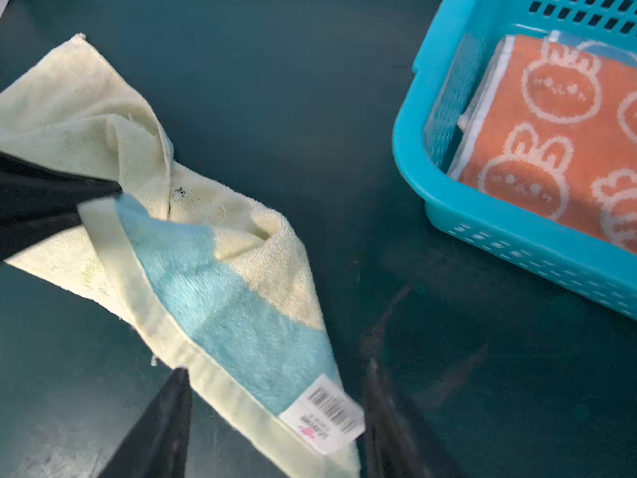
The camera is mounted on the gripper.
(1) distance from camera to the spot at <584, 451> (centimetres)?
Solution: 22.5
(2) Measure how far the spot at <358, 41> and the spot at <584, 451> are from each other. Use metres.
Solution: 0.305
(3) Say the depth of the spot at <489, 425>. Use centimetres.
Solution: 22.7
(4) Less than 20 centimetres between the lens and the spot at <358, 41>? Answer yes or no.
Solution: no
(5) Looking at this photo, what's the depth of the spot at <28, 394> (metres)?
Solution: 0.223
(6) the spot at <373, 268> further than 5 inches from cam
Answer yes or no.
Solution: yes
